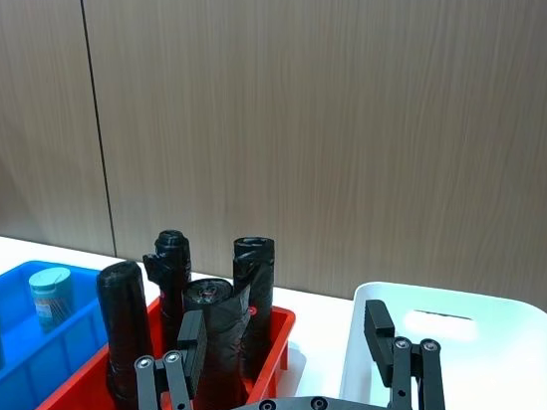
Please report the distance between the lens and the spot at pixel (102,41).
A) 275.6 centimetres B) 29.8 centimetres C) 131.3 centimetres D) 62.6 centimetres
D)
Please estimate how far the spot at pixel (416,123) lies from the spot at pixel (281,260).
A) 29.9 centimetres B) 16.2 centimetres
A)
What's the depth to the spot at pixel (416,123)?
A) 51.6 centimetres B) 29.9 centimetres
A)
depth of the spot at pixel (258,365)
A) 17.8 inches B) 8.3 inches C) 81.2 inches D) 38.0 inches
A)
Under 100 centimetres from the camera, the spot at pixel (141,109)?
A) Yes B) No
A)
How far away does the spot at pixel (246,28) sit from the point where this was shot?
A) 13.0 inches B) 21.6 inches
B)
